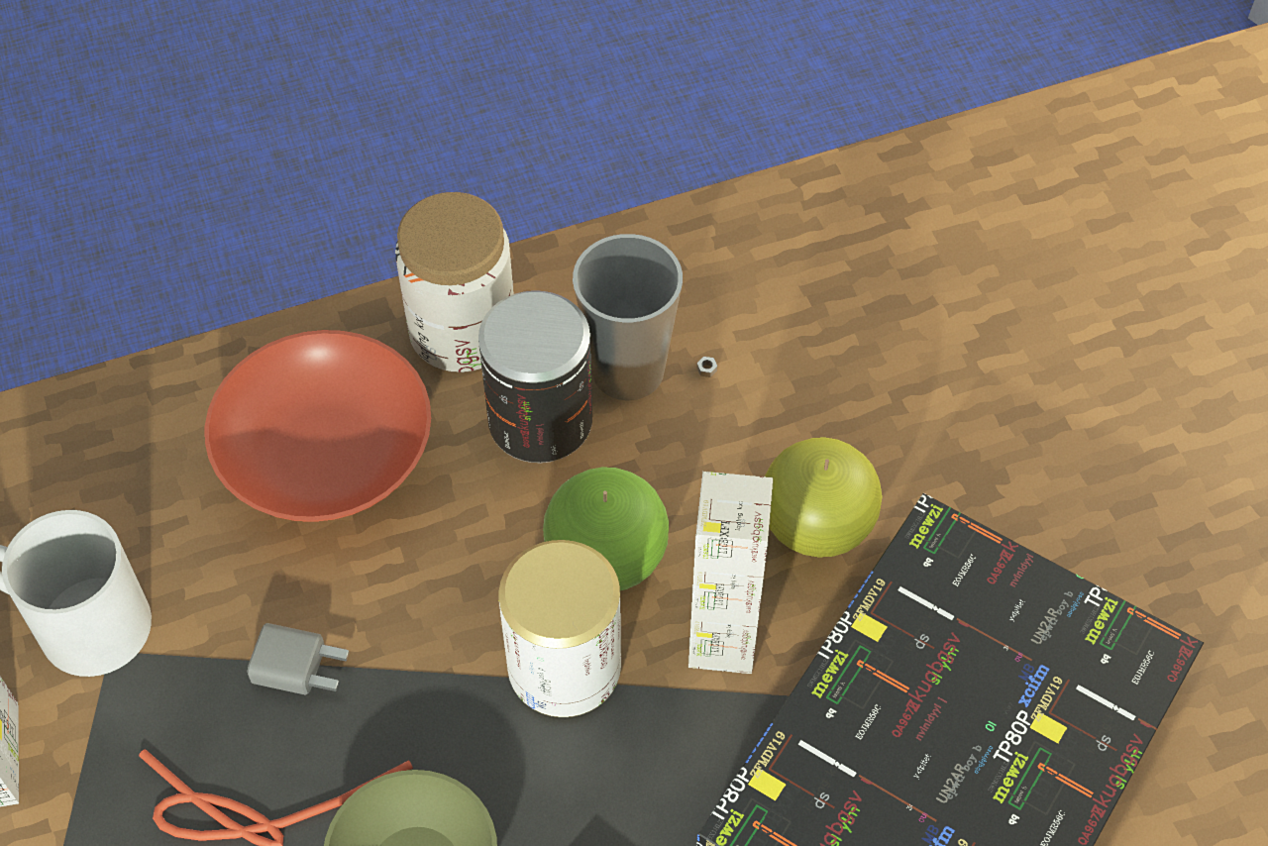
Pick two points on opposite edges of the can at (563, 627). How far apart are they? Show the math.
Real size ~ 7.1 cm
Opposite edges: (503, 629), (620, 627)
Size in the image = sqrt((620 - 503)**2 + (629 - 627)**2) = 117 px
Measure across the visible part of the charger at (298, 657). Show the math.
Real size ~ 4.0 cm
Opposite edges: (291, 692), (304, 631)
Size in the image = sqrt((304 - 291)**2 + (692 - 631)**2) = 62 px
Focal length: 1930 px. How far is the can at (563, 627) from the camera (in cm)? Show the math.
Depth = focal length * real size / size in the image = 1930 * 7.1 / 117 = 117.1 cm
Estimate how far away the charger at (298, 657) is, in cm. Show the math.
Depth = focal length * real size / size in the image = 1930 * 4.0 / 62 = 124.5 cm
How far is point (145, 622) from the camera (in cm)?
126.8
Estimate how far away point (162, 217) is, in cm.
232.2
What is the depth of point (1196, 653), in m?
1.22
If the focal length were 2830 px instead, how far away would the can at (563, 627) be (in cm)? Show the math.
Depth = focal length * real size / size in the image = 2830 * 7.1 / 117 = 171.7 cm
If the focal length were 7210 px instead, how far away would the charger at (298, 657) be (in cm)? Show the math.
Depth = focal length * real size / size in the image = 7210 * 4.0 / 62 = 465.2 cm
